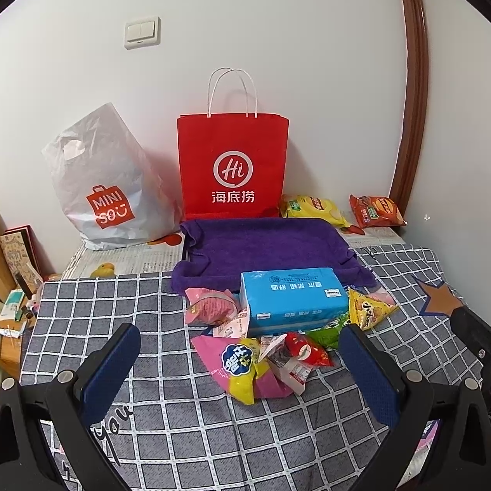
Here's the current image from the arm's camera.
Prompt: If I tell you to grab whichever is farther left in the image, which do you take, the blue tissue pack or the pink snack packet at pixel column 210, row 307?
(A) the blue tissue pack
(B) the pink snack packet
Response: B

Prompt: If this photo were flipped top-to-bottom, would the blue tissue pack appear to the left or right of the pink snack packet at pixel column 210, row 307?
(A) left
(B) right
Response: B

